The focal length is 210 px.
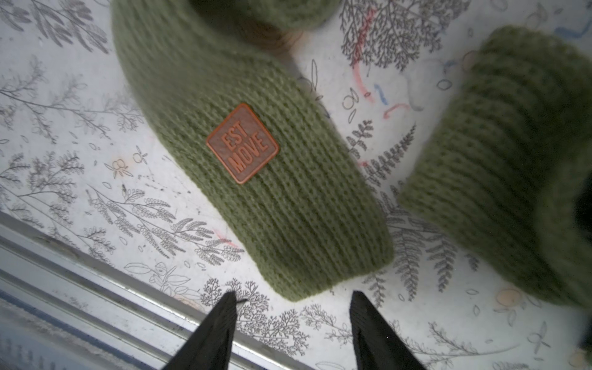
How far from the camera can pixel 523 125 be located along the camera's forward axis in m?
0.08

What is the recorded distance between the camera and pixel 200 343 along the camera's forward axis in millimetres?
65

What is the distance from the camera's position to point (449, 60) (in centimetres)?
9.8

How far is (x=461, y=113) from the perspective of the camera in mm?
86

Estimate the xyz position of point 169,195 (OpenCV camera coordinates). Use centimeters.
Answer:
(-7.9, 0.6, 13.3)

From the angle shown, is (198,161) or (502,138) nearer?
(502,138)

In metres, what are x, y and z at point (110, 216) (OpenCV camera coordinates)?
(-0.126, 0.020, 0.142)

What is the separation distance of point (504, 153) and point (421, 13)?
68 millimetres

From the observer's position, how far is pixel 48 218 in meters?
0.15

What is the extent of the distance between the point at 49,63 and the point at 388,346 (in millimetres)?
218

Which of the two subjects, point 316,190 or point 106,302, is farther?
point 106,302

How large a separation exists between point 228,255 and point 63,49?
0.489ft

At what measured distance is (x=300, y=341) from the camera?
5.70 inches

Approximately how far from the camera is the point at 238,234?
127mm

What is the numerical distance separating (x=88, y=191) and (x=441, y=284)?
0.764 feet

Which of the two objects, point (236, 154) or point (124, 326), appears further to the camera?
point (124, 326)

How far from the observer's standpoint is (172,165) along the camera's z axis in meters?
0.13

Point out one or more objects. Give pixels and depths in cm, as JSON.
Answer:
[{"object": "orange label", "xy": [243, 143], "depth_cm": 11.4}]
